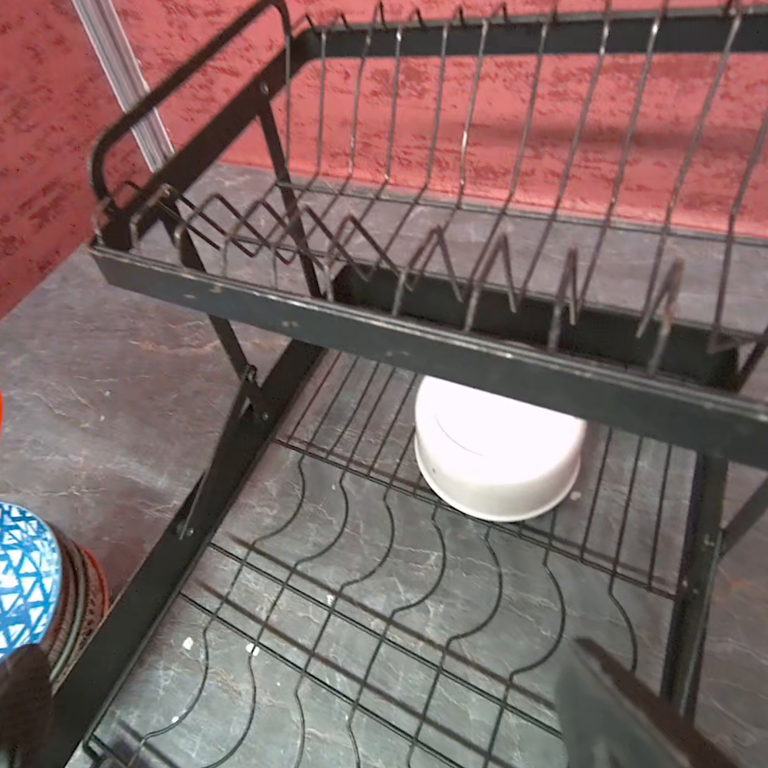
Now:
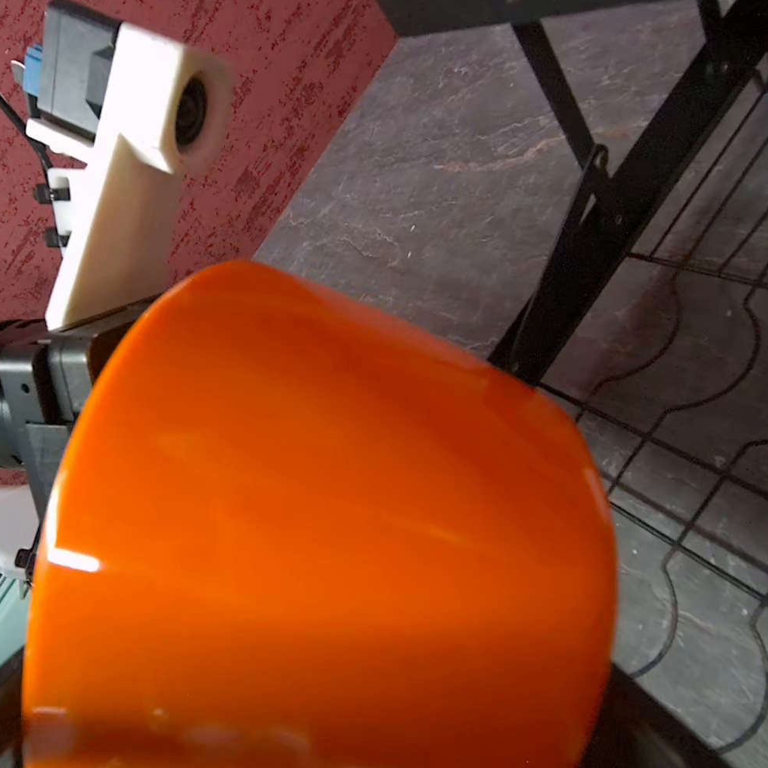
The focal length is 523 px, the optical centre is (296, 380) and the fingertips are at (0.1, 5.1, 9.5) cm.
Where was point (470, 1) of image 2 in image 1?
[161, 287]
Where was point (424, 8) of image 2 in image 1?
[129, 276]
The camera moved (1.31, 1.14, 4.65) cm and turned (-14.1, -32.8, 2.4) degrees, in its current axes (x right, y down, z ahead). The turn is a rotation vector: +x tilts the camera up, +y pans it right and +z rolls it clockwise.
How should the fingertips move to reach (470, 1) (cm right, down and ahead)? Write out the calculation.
Match in image 1: (161, 287)
Lens distortion: small, but non-square pixels can throw off triangulation
Depth by eye ≈ 14.4 cm
Right of the camera ≈ 4.8 cm
Down from the camera ≈ -9.7 cm
Offset = (right, down, depth) − fingertips = (4.8, -9.7, 14.4) − (0.1, 5.1, 9.5) = (4.7, -14.8, 4.9) cm
Would the fingertips close on that exact spot? no
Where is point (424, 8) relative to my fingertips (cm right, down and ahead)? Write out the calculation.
Match in image 1: (129, 276)
Lens distortion: small, but non-square pixels can throw off triangulation
Depth by eye ≈ 15.8 cm
Right of the camera ≈ 3.9 cm
Down from the camera ≈ -10.5 cm
Offset = (right, down, depth) − fingertips = (3.9, -10.5, 15.8) − (0.1, 5.1, 9.5) = (3.8, -15.6, 6.3) cm
Would the fingertips close on that exact spot? no
